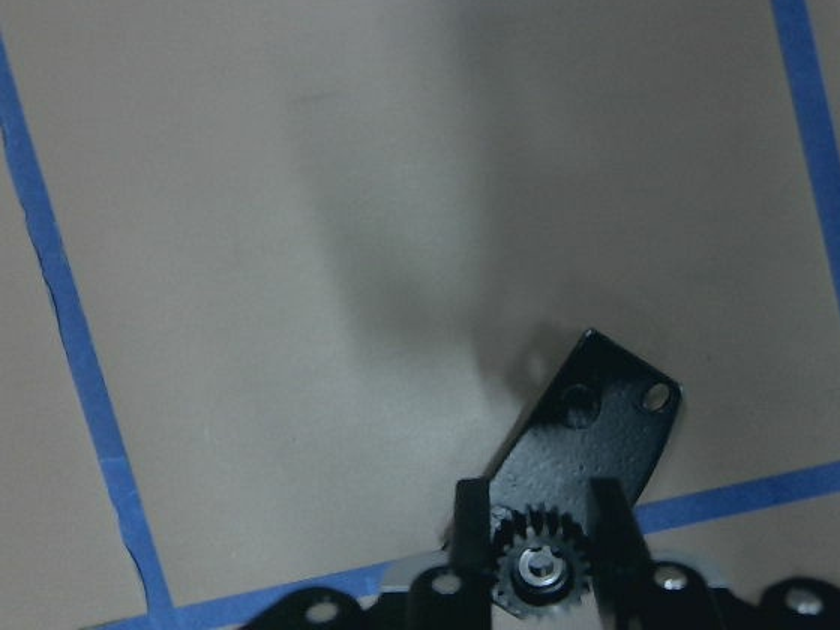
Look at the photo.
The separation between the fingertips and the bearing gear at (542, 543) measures 0.8 centimeters.
